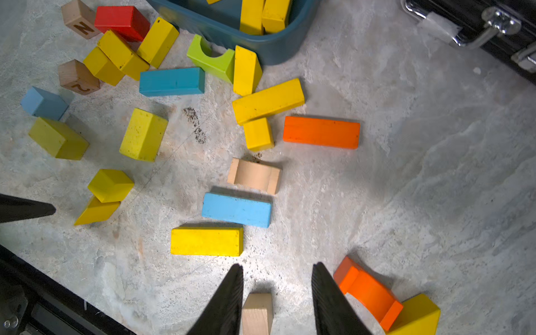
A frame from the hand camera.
**Suppose the wrist-camera picture is spun 180 degrees. Of the blue block at x=227, y=208 or the orange arch block at x=356, y=283, which ends up closer to the image's top?**
the orange arch block

**Sweeping your eyes left to right across the picture, which one do you see second, the blue block at x=227, y=208 or the orange arch block at x=356, y=283?**
the orange arch block

**Suppose the image were accidentally flipped horizontally. Would the blue block at x=227, y=208 then show up to the right or left of the orange arch block at x=356, y=283?**
right

